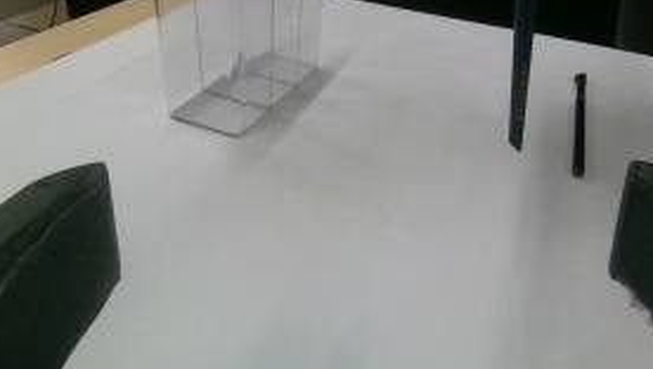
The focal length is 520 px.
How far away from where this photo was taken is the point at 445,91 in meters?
0.404

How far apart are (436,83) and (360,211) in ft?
0.575

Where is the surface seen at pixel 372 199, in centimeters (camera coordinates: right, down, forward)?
(2.6, 0.8, 29.3)

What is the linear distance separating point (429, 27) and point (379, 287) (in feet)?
1.135

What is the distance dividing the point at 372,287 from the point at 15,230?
0.634 feet

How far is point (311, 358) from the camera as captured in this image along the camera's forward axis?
212 mm

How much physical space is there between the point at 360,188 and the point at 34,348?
0.796 ft

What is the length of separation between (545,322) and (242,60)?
0.694ft

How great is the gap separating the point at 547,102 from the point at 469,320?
23.4 centimetres

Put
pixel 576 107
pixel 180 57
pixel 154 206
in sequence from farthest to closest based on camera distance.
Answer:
pixel 576 107, pixel 180 57, pixel 154 206

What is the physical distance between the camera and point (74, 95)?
0.359 metres

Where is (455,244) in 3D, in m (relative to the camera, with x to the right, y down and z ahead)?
(0.066, 0.031, 0.269)

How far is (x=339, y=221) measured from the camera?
0.276 metres

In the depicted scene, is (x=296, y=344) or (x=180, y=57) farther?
(x=180, y=57)

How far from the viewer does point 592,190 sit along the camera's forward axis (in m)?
0.314

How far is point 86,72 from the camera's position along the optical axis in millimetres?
387

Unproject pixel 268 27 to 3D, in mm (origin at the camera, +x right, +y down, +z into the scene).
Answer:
(-37, -99, 317)

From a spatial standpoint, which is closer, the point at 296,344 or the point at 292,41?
the point at 296,344

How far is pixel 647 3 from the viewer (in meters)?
0.235

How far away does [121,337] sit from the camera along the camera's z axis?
0.212 metres

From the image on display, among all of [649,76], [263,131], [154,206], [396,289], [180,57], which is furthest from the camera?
[649,76]

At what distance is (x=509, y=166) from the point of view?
1.079 feet

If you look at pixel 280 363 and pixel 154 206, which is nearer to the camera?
pixel 280 363
